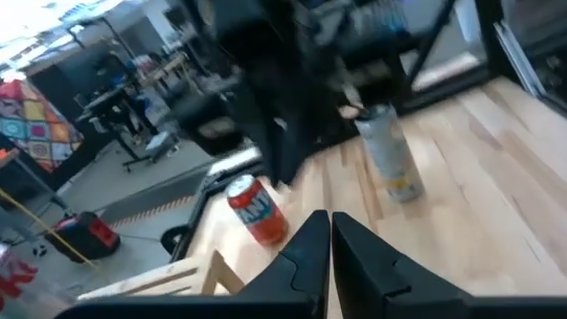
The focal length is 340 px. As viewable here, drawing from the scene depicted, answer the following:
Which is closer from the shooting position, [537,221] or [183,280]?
[183,280]

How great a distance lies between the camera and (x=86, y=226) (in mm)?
2744

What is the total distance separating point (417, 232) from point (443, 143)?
0.676ft

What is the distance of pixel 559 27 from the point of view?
67.9cm

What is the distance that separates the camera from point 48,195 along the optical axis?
396.1cm

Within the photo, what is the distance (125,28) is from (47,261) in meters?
3.251

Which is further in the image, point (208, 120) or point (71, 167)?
point (71, 167)

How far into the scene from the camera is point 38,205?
395.3 cm

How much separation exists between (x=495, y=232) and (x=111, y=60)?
4.453 meters

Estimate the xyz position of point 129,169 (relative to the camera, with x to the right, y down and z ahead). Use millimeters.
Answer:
(-2005, 138, 4496)

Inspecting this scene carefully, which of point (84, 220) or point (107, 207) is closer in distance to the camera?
point (84, 220)

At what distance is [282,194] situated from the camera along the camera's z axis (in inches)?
28.33

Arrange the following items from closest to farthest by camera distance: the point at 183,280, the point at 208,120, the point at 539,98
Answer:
1. the point at 208,120
2. the point at 183,280
3. the point at 539,98

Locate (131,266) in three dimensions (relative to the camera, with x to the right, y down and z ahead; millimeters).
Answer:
(-1123, 791, 2533)

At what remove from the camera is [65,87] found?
429.8 centimetres

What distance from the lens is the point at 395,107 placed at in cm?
72.5

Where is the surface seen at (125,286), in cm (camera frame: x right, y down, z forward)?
(-18.4, 14.8, 39.8)

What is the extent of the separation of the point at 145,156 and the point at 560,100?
4.355 metres

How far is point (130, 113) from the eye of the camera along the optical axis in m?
4.358

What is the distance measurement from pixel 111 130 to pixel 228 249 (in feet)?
13.728

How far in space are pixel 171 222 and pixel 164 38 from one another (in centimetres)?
338.5

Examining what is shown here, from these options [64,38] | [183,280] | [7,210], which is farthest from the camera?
[64,38]

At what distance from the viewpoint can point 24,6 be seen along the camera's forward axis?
459.4 centimetres
